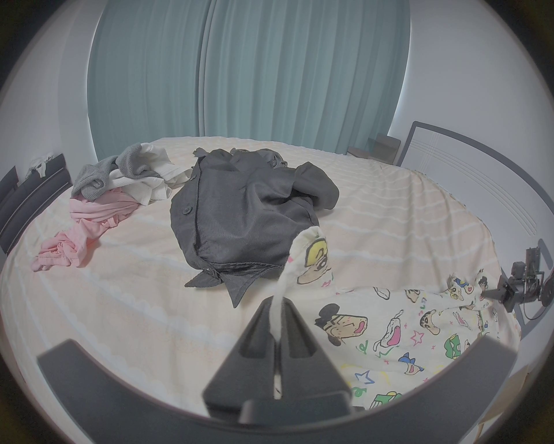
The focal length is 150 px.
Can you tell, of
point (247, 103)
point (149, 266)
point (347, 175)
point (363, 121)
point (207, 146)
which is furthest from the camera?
point (363, 121)

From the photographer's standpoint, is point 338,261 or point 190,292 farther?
point 338,261

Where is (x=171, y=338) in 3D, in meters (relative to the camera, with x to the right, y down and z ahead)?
(-0.111, 0.124, 0.113)

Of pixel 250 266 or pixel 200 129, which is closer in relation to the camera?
pixel 250 266

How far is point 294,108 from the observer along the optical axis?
1.04 metres

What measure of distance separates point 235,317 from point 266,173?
0.20m

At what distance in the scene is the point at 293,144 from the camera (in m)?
1.24

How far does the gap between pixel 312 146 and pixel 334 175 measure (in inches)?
33.27

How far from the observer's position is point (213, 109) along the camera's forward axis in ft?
3.33

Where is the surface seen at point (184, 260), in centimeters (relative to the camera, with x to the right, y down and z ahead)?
(-13.4, 5.6, 19.4)

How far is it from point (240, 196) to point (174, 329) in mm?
173

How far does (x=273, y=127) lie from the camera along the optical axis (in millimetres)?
1140

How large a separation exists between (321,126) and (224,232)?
1.38 metres

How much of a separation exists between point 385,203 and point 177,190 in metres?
0.64

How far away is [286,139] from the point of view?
121.3cm

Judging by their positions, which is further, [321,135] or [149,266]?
[321,135]

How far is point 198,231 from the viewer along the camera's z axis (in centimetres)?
14.7

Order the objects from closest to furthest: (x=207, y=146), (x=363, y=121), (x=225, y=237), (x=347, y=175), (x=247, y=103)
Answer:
(x=225, y=237)
(x=347, y=175)
(x=207, y=146)
(x=247, y=103)
(x=363, y=121)

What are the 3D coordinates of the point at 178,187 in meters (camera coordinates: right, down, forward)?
(-0.262, -0.092, 0.353)

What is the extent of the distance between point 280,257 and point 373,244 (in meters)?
0.22

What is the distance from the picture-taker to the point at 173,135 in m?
1.09

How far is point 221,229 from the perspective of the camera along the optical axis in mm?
150

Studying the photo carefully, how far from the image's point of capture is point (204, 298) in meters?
0.16
